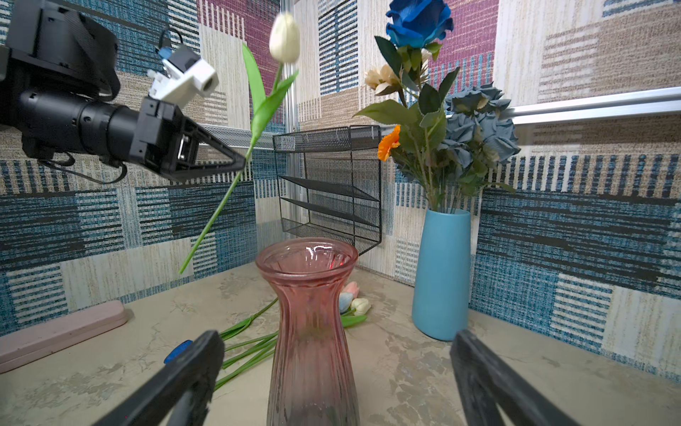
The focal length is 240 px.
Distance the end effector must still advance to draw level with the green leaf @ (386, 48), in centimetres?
I'd say 25.1 cm.
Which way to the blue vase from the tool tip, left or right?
Right, I think.
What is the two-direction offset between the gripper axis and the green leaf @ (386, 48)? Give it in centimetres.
You'd move 5.9 cm to the right and 11.8 cm up.
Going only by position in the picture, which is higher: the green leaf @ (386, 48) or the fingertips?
In the picture, the green leaf @ (386, 48) appears higher than the fingertips.
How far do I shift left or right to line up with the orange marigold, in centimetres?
That's 10.8 cm to the right.
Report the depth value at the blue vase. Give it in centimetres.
41.0 cm from the camera.
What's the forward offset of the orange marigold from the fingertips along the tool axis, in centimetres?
39.6 cm or so.
